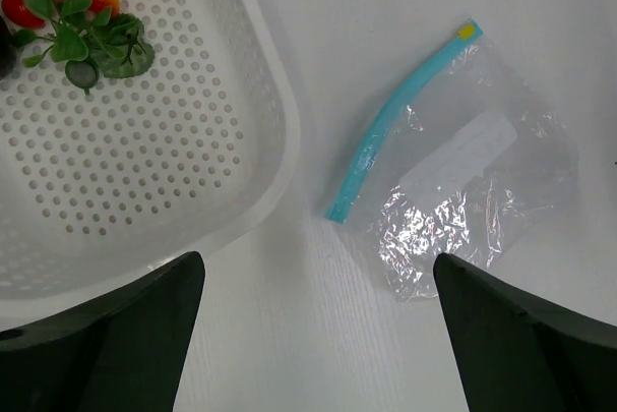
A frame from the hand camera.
What's the z-distance of the white basket @ x=136, y=173 from the camera?
=> 0.313 m
Does reaching the white basket @ x=136, y=173 mean moving the hand left or right?
=> Left
